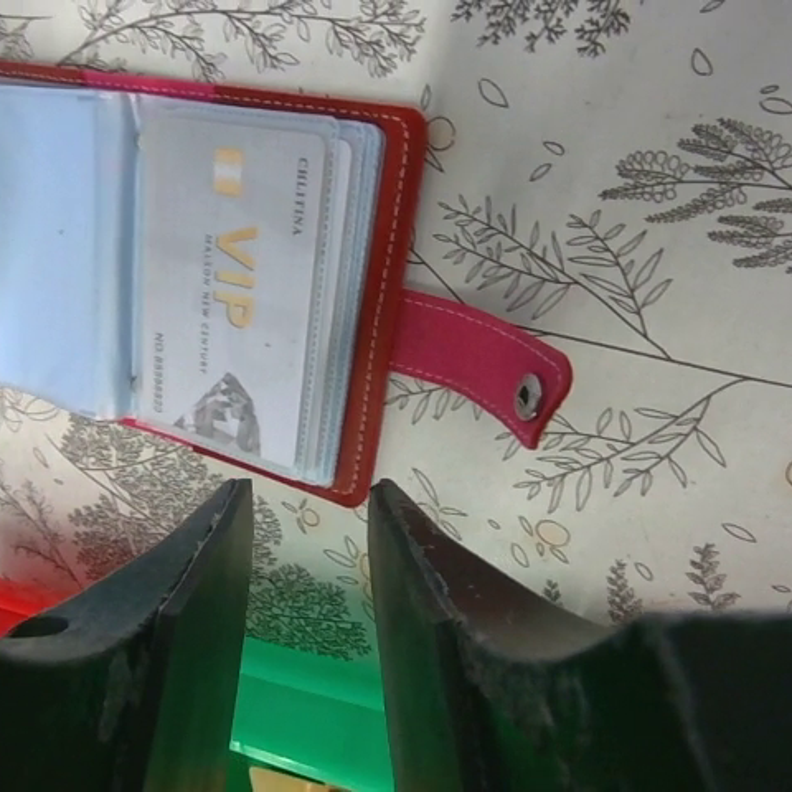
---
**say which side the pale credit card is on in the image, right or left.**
left

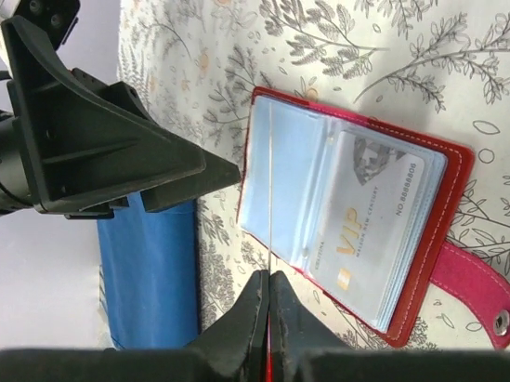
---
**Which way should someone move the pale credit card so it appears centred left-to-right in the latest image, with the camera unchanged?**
left

